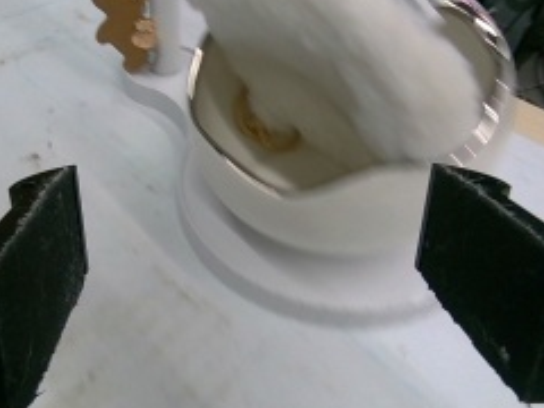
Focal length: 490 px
How far is the spot at [334, 48] away from the point at [3, 162], in cm? Round it. Leave out the unit. 22
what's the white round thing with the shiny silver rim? a bowl-like container
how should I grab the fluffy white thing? Pinch it gently from above and lift it straight up so it doesn't drag on the rim.
I'm wondering how far the point at [402, 82] is from the bowl at [345, 193]. In cm, please. Round it. Leave out the unit. 4
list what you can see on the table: white bowl on a white base, fluffy white item, brown cutout on a white post
